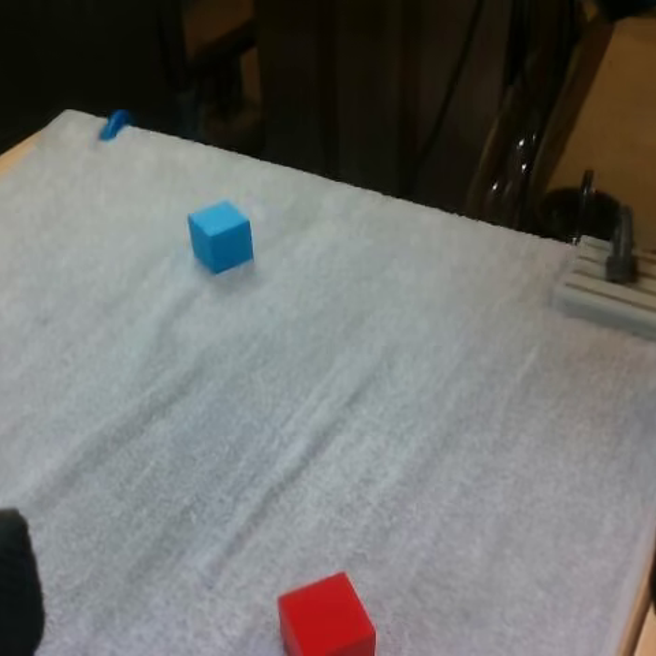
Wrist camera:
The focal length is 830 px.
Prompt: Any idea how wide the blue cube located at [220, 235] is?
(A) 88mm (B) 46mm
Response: B

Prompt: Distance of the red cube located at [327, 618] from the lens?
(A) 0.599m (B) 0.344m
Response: B

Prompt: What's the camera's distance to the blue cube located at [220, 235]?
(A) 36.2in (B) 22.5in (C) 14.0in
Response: B

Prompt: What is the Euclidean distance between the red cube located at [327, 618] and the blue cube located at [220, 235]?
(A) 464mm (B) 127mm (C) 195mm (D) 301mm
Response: D

